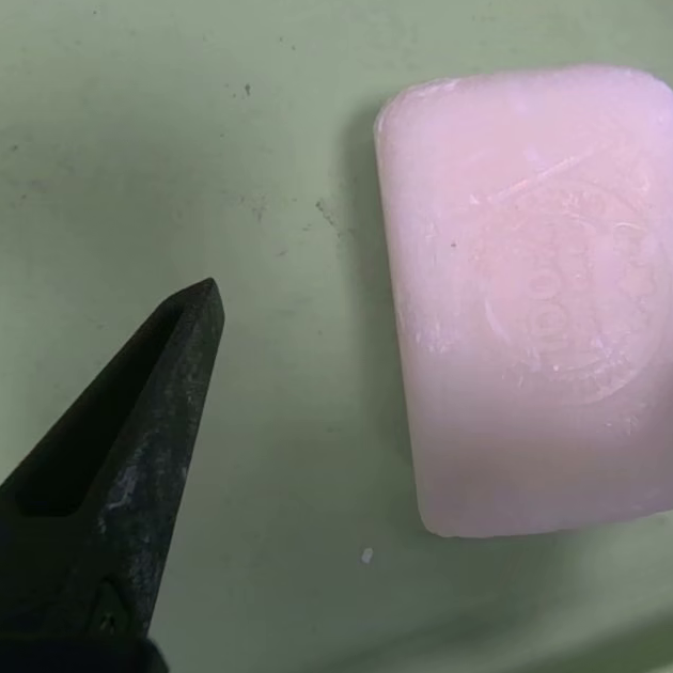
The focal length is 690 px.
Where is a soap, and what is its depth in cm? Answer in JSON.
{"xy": [552, 301], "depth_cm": 12.5}
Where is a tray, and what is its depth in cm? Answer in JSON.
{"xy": [147, 205], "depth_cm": 15.2}
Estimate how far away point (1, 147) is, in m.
0.152
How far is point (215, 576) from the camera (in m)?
0.147
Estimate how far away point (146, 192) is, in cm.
15.2
